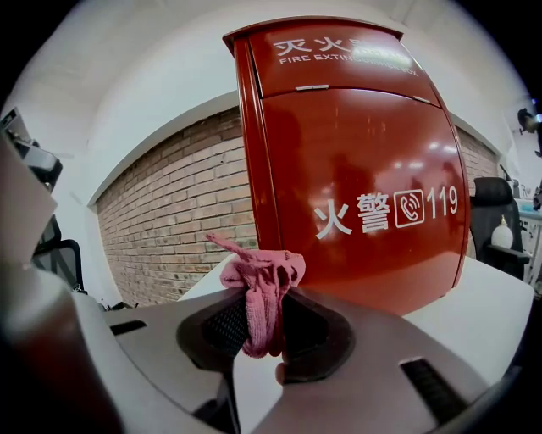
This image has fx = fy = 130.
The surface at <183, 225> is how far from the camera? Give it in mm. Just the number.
632
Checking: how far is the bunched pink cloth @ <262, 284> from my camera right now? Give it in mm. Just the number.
87
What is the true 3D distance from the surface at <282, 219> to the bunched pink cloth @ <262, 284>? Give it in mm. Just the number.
63
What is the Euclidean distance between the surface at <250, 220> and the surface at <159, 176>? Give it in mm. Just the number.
646
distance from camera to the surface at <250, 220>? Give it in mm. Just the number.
571
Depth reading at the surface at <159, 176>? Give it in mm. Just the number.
622
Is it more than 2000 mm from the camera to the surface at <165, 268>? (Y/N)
N
